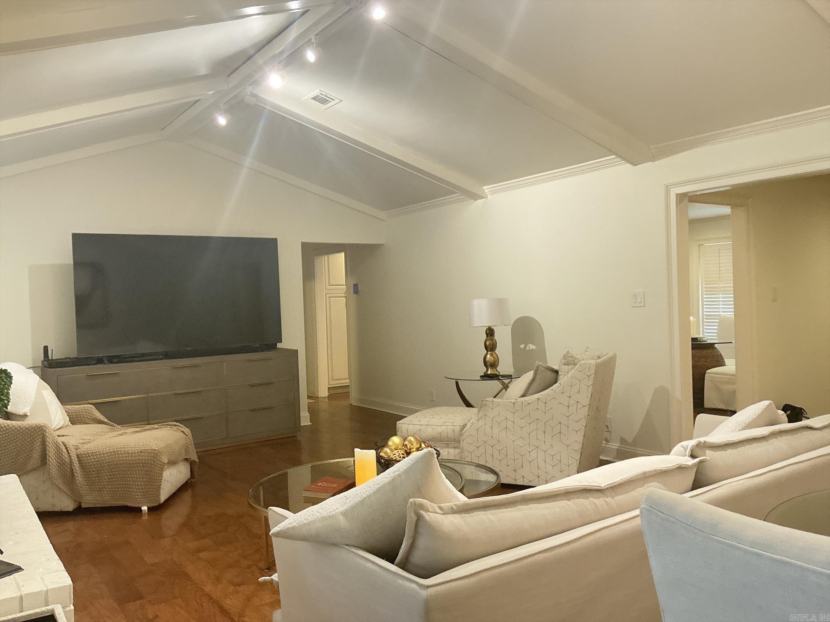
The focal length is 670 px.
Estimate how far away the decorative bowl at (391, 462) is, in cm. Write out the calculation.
Edges: (377, 466), (439, 450)
True span ≈ 32.4 cm
Apparent span = √((439 - 377)² + (466 - 450)²) = 64 px
Depth = focal length · true span / apparent span = 670 · 32.4 / 64 = 339.2 cm
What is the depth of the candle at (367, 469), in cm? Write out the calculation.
Edges: (358, 448), (360, 486)
True span ≈ 17.8 cm
Apparent span = √((360 - 358)² + (486 - 448)²) = 38 px
Depth = focal length · true span / apparent span = 670 · 17.8 / 38 = 313.8 cm
